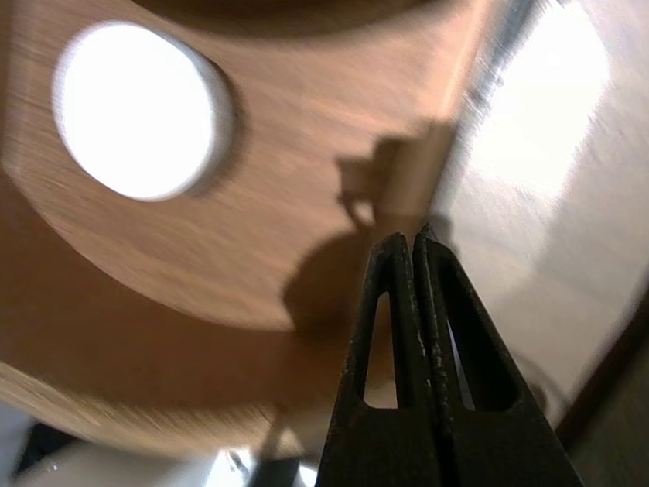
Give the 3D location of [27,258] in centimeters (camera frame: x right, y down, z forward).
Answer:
(-18.2, 0.9, 31.5)

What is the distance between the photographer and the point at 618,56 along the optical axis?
66.3 cm

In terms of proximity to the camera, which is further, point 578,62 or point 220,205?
point 578,62

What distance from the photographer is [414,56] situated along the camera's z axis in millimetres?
263

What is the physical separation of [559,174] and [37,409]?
700mm

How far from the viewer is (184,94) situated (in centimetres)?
27.0

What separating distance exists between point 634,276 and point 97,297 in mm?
724

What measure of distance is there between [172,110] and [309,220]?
96 millimetres

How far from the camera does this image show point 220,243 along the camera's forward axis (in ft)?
1.042

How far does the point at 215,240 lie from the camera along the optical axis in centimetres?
31.8

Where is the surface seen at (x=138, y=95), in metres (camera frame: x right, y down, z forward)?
(-0.099, -0.079, 0.272)

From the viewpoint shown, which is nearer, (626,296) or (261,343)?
(261,343)

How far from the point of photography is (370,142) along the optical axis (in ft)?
0.916

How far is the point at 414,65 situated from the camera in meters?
0.264

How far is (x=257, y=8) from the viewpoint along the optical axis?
0.922ft

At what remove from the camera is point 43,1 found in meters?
0.310

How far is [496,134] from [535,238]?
0.170 meters

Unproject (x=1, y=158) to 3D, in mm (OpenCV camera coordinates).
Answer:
(-211, -56, 337)

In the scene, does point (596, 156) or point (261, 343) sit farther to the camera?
point (596, 156)

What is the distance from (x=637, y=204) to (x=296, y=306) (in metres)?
0.616

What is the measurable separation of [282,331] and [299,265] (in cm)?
4.3
